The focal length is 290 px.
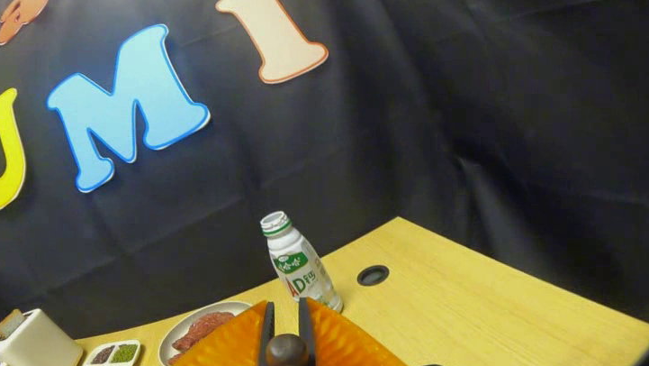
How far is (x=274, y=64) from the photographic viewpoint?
1.868 feet

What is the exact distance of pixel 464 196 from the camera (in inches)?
27.82

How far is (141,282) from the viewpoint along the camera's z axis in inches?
20.41

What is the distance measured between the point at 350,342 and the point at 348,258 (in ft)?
1.531

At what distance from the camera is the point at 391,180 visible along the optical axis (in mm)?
663

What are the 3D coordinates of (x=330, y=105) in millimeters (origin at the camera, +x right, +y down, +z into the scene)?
(16, -188, 610)

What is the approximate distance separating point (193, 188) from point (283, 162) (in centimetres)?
19.4

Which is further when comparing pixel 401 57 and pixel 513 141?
pixel 401 57

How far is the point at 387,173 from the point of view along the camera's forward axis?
66.0 centimetres

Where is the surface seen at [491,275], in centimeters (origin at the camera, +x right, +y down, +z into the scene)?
(22.9, 13.9, 33.4)

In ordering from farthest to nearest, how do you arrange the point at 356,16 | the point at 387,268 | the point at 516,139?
the point at 356,16 > the point at 516,139 > the point at 387,268

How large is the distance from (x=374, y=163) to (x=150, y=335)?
651mm

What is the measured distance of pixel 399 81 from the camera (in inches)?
25.70

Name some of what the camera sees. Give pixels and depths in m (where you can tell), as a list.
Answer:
- white toaster (31,347)
- orange plate (230,352): 0.088 m
- spoon (285,363): 0.077 m
- small white bottle (300,265): 0.344 m

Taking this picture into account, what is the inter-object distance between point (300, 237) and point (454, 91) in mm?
531

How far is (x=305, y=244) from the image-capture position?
13.86 inches

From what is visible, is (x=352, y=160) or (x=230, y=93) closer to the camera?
(x=230, y=93)

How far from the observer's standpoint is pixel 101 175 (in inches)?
19.10
